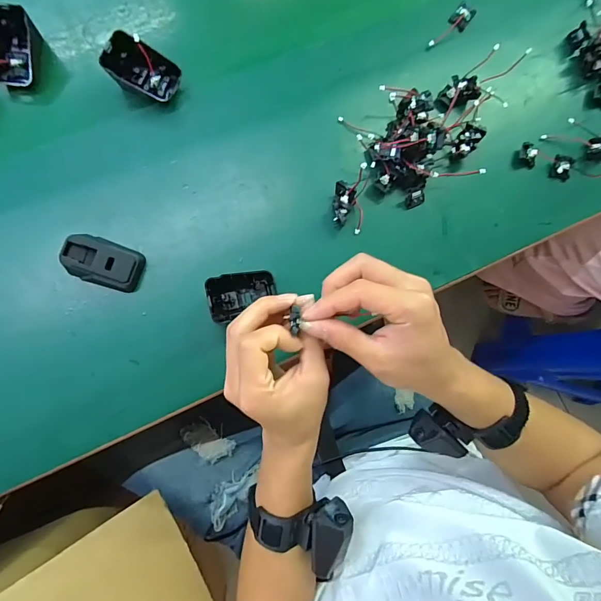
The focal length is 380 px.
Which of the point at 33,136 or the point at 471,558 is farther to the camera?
the point at 33,136

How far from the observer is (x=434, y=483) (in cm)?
40.9

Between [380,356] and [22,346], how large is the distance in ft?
1.102

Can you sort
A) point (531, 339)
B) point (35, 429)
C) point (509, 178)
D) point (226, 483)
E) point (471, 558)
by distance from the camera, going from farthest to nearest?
point (531, 339)
point (226, 483)
point (509, 178)
point (35, 429)
point (471, 558)

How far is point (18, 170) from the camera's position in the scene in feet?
1.257

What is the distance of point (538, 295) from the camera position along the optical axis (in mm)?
849

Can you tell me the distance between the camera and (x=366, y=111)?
423 millimetres

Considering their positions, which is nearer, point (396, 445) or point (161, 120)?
point (161, 120)

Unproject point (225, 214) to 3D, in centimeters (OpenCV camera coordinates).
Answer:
(-7.7, -8.8, 39.5)

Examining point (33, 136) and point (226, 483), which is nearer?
point (33, 136)

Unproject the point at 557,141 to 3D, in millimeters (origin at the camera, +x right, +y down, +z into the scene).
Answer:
(292, -180, 437)

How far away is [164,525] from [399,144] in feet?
1.542

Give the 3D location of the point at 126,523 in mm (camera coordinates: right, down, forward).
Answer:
(-179, 229, 395)

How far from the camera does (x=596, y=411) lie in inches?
53.04

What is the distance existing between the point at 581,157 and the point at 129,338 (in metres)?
0.528

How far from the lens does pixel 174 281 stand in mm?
386

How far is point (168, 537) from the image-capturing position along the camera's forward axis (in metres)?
0.414

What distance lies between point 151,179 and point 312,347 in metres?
0.247

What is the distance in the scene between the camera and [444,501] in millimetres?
369

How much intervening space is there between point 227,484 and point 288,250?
0.301 meters

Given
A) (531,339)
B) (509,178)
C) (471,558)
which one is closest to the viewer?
(471,558)

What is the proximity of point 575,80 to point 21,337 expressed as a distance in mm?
670

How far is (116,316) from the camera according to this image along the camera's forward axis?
0.377 metres
